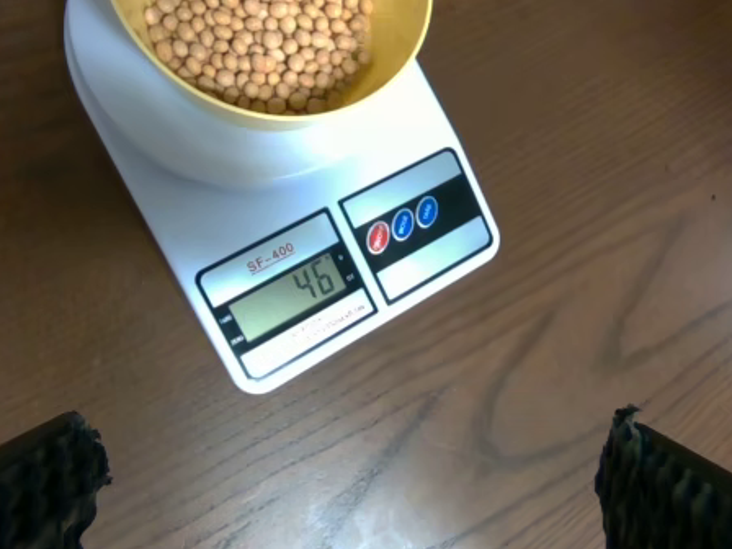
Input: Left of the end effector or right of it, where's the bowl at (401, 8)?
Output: I'd say right.
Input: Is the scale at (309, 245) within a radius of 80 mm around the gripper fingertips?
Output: Nope
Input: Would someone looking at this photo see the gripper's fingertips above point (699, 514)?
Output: Yep.
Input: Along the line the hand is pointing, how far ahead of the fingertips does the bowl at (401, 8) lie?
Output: 0.171 m.
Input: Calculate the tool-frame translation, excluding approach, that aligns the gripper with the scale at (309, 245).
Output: You'd move 0.021 m left and 0.027 m down.
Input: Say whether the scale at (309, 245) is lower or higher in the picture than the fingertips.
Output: In the picture, the scale at (309, 245) appears higher than the fingertips.
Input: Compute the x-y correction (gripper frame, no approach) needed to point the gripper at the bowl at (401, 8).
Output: It's 0.019 m right and 0.071 m up in the gripper's frame.
